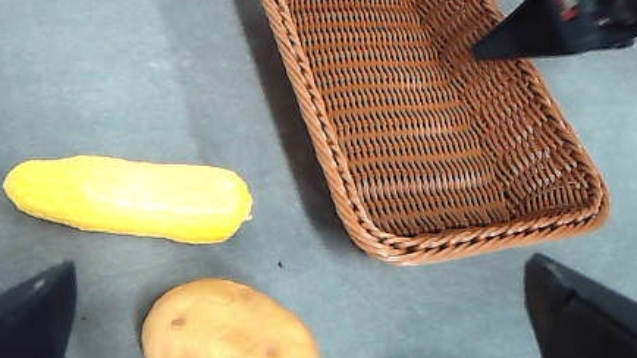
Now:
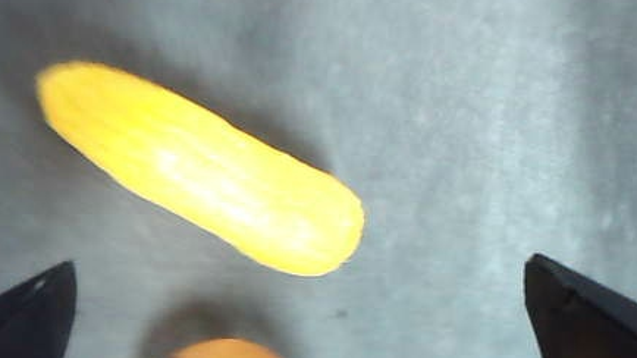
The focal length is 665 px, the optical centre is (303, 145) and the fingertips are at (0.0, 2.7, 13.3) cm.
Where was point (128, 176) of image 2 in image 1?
[75, 213]
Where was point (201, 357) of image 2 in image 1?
[167, 294]
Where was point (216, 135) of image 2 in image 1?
[122, 167]
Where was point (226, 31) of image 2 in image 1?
[116, 128]
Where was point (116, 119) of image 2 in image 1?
[53, 180]
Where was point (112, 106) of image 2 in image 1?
[49, 174]
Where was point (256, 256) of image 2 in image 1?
[188, 239]
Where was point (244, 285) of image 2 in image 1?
[196, 268]
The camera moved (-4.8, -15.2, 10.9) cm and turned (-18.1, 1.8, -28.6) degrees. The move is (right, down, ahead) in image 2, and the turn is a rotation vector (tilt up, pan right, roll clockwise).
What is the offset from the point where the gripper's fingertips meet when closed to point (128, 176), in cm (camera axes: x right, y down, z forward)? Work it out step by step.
Same point in image 1: (75, 213)
Lens distortion: small
Without the rotation = (75, 213) rotated by (18.1, -1.8, 28.6) degrees = (90, -123)
Parallax in y = -123 - 176 = -299 px
Pixels from centre = -123 - 145 = -268 px
Depth = (focal length * move down - pixels from centre * move ahead) / parallax = (665 * (-15.2) - (-268) * 10.9) / (-299) = (-10108 - (-2921.2)) / (-299) = -7186.8 / (-299) = 24.0 cm
Right of the camera = (x - centre x) * depth / focal length = (128 - 303) * 24.0 / 665 = -6.3 cm
Down from the camera = (y - centre y) * depth / focal length = (176 - 145) * 24.0 / 665 = 1.1 cm
Offset = (right, down, depth) - fingertips = (-6.3, 1.1, 24.0) - (0.0, 2.7, 13.3) = (-6.3, -1.6, 10.7) cm
If I closed now, would that point be between the fingertips? no
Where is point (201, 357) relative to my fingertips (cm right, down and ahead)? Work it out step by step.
Same point in image 1: (167, 294)
Lens distortion: small
Without the rotation = (167, 294) rotated by (18.1, -1.8, 28.6) degrees = (143, 2)
Parallax in y = 2 - 357 = -355 px
Pixels from centre = 2 - 145 = -143 px
Depth = (focal length * move down - pixels from centre * move ahead) / parallax = (665 * (-15.2) - (-143) * 10.9) / (-355) = (-10108 - (-1558.7)) / (-355) = -8549.3 / (-355) = 24.1 cm
Right of the camera = (x - centre x) * depth / focal length = (201 - 303) * 24.1 / 665 = -3.7 cm
Down from the camera = (y - centre y) * depth / focal length = (357 - 145) * 24.1 / 665 = 7.7 cm
Offset = (right, down, depth) - fingertips = (-3.7, 7.7, 24.1) - (0.0, 2.7, 13.3) = (-3.7, 5.0, 10.8) cm
If I closed now, would that point be between the fingertips? no
